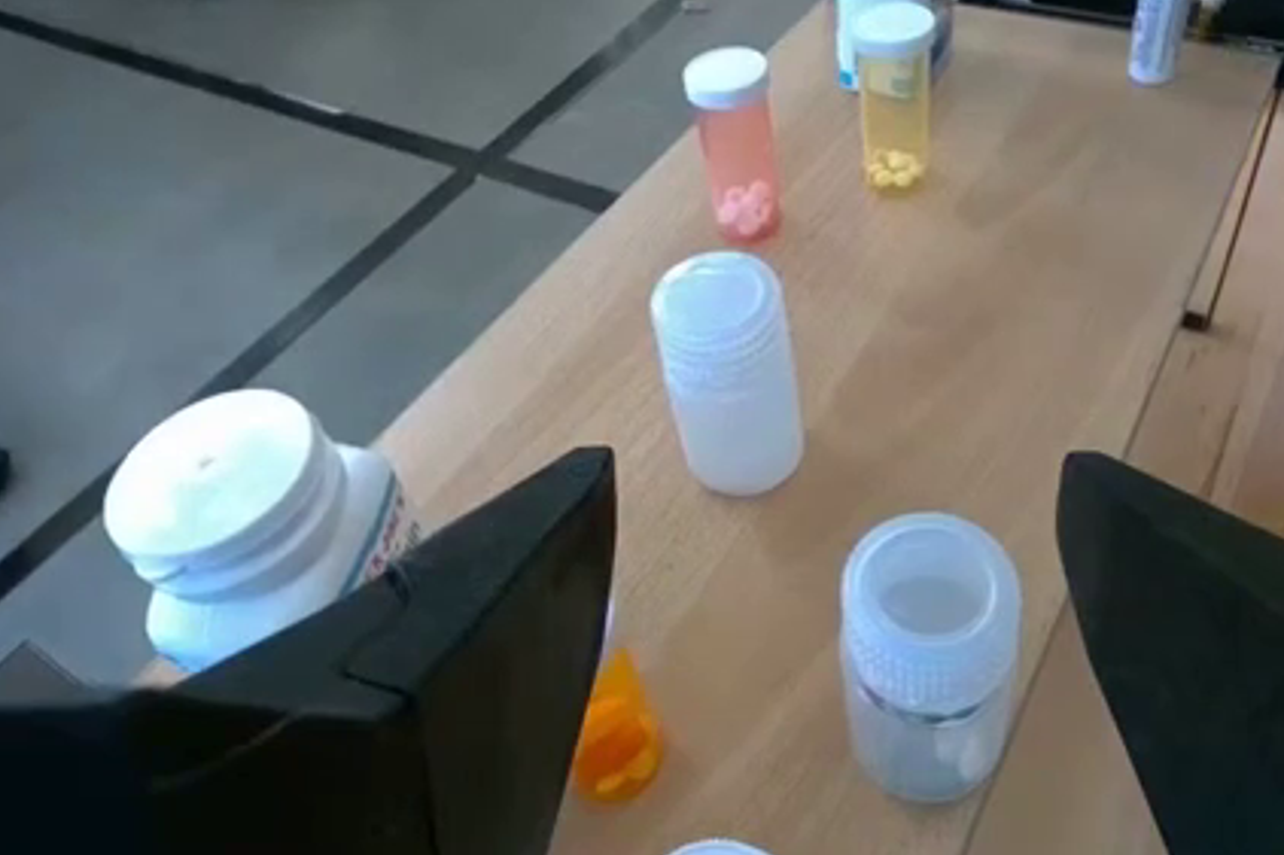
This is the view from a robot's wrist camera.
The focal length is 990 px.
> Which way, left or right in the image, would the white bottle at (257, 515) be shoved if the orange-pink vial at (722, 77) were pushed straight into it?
left
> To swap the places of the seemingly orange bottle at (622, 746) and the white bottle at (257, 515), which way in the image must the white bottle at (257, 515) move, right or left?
right
